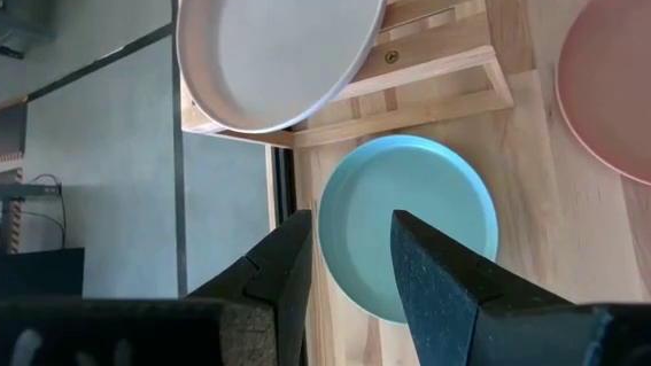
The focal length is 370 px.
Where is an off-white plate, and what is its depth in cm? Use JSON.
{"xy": [280, 15], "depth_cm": 27.7}
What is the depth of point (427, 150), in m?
0.378
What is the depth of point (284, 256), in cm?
7.4
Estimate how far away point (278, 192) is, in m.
0.464
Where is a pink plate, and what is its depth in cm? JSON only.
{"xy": [622, 67], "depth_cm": 30.1}
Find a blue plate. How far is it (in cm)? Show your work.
Location: (401, 172)
Edge pixels: (330, 271), (472, 170)
Apparent size = √((472 − 330)² + (271 − 170)²) = 174 px
Physical size ≈ 18.5 cm
Distance from the camera = focal length × physical size ÷ apparent size = 370 × 18.5 ÷ 174 = 39.3 cm
